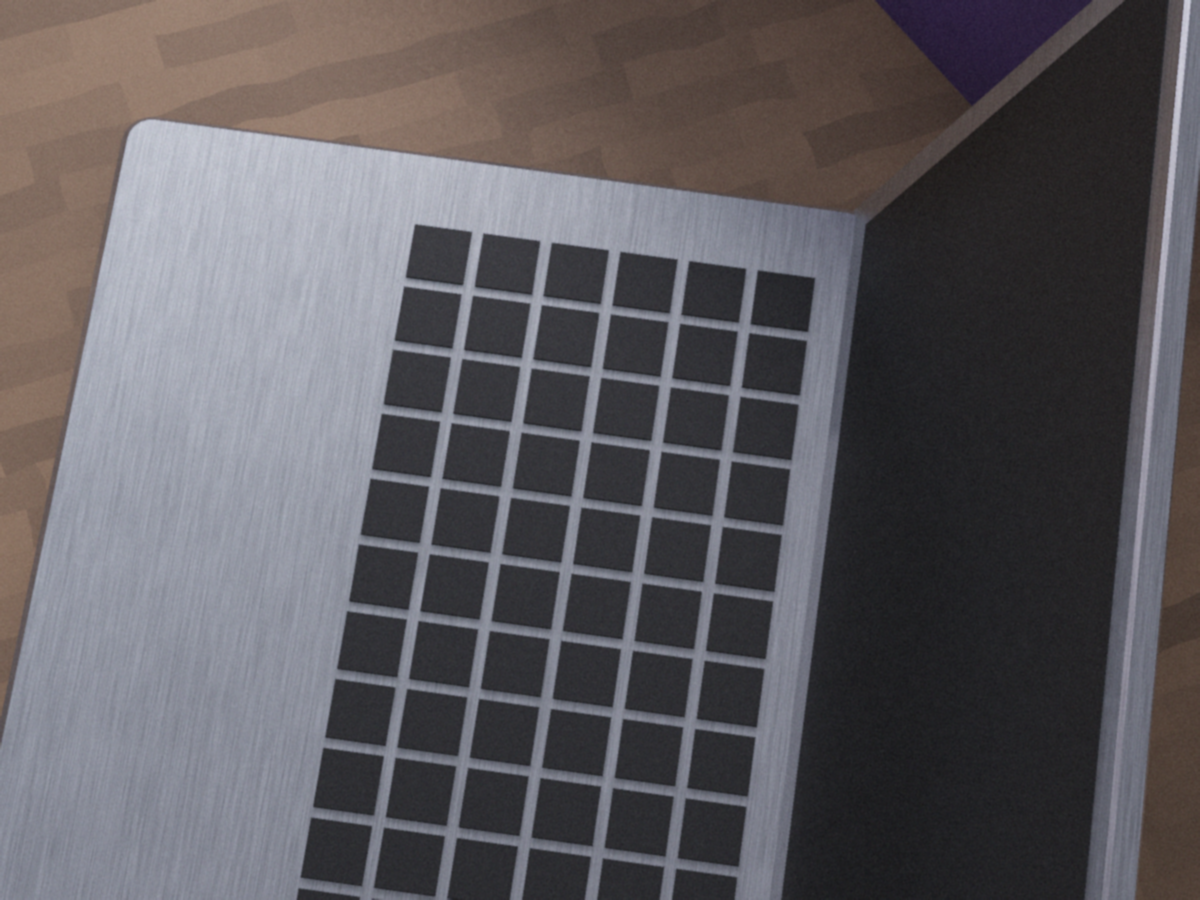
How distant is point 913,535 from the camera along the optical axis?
0.939m

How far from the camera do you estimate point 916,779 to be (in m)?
0.897

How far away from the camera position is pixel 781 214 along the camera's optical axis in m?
1.042

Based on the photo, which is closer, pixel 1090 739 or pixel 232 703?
pixel 1090 739

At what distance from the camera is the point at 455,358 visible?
3.360 feet

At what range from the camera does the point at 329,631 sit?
0.994 metres

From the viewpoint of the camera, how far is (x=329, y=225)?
103.8 centimetres

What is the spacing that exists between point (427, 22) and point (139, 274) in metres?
0.115

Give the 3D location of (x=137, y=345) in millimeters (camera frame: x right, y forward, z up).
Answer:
(-125, 1024, 28)

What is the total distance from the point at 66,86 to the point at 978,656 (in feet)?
1.108

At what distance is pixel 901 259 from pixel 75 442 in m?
0.226

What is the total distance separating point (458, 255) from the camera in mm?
1034

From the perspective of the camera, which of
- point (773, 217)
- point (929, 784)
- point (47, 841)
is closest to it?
point (929, 784)

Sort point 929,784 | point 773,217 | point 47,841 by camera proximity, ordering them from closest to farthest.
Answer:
1. point 929,784
2. point 47,841
3. point 773,217

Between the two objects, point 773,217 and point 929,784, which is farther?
point 773,217

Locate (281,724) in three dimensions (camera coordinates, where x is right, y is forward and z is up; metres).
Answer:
(-0.083, 0.984, -0.072)

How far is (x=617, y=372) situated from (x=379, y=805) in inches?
5.39

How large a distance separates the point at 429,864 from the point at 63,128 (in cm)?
24.2

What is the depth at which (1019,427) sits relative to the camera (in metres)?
0.894

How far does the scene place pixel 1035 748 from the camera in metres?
0.838

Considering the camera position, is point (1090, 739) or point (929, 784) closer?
point (1090, 739)

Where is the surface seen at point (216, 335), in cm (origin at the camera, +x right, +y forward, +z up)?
(-10.4, 102.5, 3.1)
